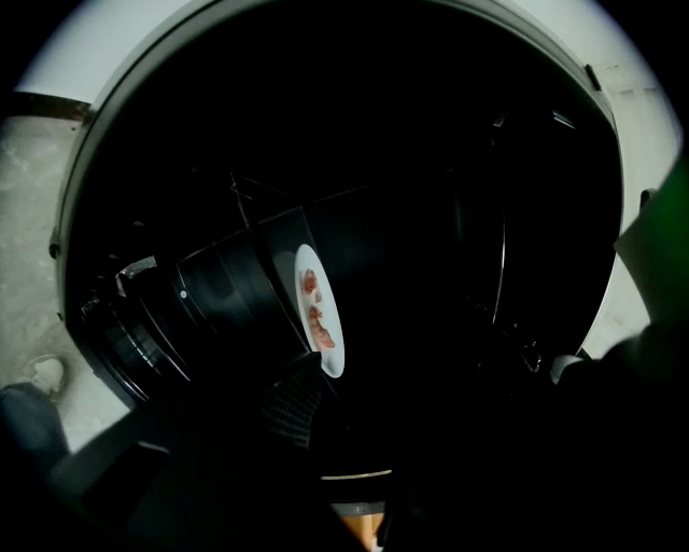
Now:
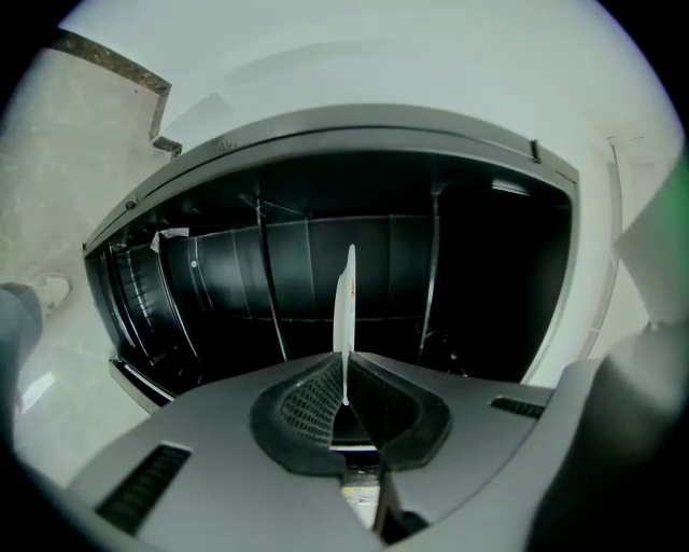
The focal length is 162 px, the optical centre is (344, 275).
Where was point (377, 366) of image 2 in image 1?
on the gripper
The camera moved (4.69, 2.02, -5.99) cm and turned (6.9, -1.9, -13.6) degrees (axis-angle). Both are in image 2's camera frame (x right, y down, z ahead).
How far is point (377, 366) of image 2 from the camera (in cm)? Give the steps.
Match in image 1: it moves with the camera, so can't triangulate
Depth by eye ≈ 7.8 cm
